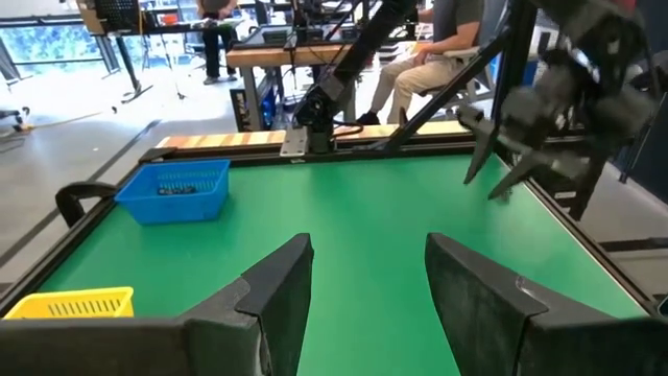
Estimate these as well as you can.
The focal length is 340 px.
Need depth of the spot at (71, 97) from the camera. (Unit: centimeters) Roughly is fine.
363 cm
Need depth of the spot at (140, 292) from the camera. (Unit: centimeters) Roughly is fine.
42 cm
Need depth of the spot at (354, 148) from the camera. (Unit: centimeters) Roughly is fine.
69 cm
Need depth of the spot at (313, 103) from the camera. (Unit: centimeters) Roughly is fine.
65 cm
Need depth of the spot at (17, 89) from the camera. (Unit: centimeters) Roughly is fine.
367 cm
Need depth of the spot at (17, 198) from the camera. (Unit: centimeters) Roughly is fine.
212 cm
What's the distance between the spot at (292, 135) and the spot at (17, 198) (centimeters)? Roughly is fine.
238 cm
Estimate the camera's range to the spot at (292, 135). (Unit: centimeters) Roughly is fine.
75 cm
